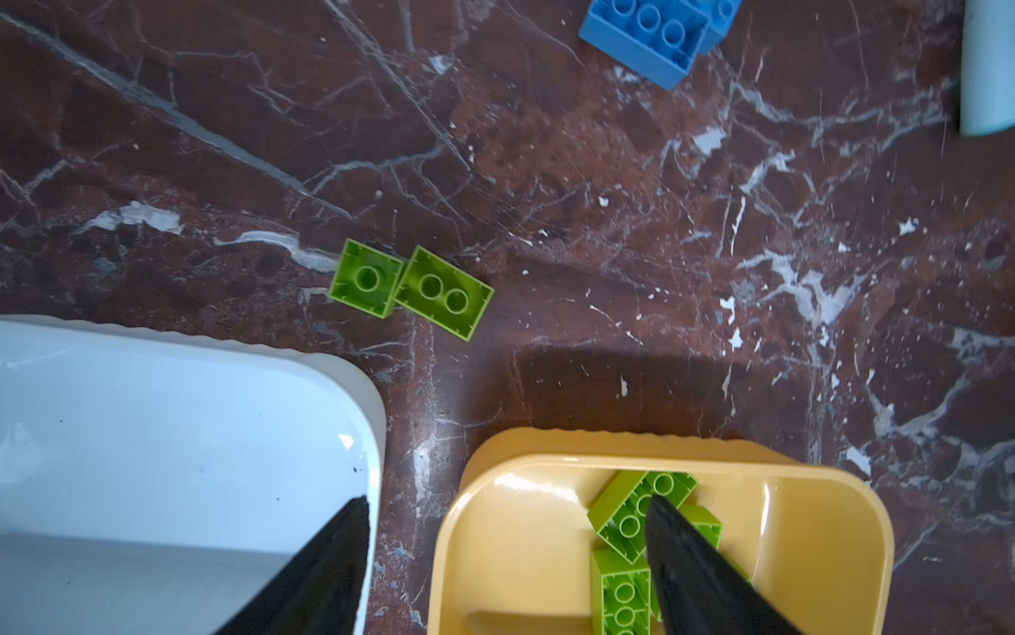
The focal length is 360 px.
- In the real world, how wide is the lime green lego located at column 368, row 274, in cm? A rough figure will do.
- 3 centimeters
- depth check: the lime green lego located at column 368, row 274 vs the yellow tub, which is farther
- the yellow tub
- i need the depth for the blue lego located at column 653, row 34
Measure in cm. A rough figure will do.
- 20 centimeters
